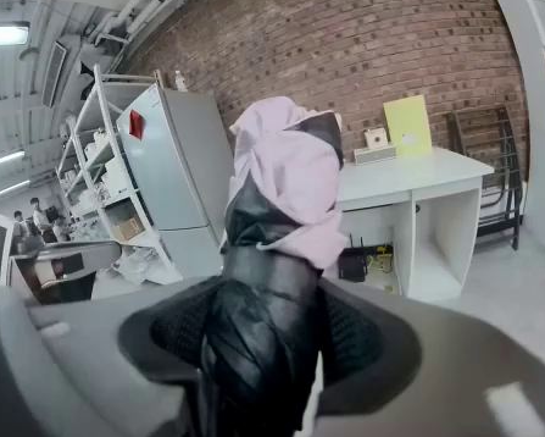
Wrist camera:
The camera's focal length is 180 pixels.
Tell me the distance from the viewpoint to the spot at pixel (288, 265). Report lengths in m. Round it. Reply in plain English.
0.10 metres from the camera.
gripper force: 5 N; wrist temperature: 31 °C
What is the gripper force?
The gripper force is 5 N.
Which has the larger depth value, the spot at pixel (120, 112) or the point located at (285, 180)? Reply in plain English.
The spot at pixel (120, 112) is farther.
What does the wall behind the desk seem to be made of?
Brick, or a brick-look covering.
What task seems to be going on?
The gripper seems to be holding or moving a bundle of pink and black material.
how far is it the spot at pixel (98, 167) to the point located at (285, 180)
Report lengths in m. Round it. Reply in plain English.
It comes to 2.32 metres.
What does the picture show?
A gripper holds a bundle of pink and black material in a room with a white desk, a fridge, shelves and a brick wall.
